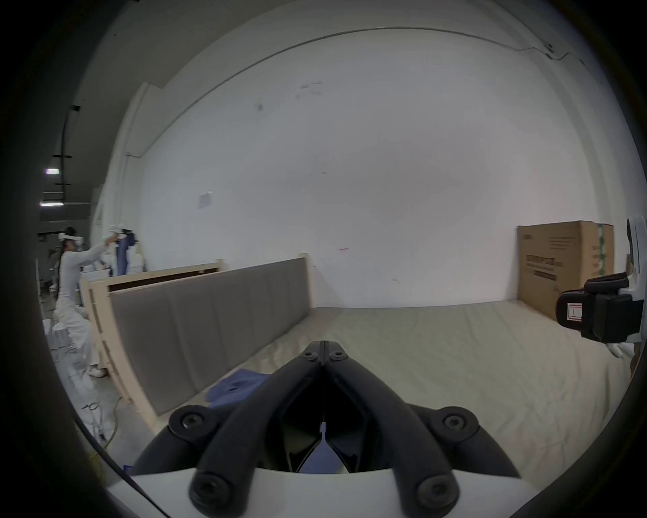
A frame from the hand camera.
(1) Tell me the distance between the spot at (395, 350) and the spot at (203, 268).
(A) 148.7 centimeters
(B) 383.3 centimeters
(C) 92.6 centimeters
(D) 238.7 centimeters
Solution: (A) 148.7 centimeters
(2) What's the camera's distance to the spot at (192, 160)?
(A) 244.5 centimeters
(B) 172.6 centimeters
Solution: (B) 172.6 centimeters
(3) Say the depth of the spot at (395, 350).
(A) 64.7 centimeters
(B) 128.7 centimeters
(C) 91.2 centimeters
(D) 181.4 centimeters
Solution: (A) 64.7 centimeters
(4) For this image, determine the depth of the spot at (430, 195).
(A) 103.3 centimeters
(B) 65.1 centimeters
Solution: (A) 103.3 centimeters
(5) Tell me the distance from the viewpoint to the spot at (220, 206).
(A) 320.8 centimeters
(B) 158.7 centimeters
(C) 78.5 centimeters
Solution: (B) 158.7 centimeters
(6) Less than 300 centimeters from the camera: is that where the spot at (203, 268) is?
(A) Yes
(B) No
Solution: (A) Yes
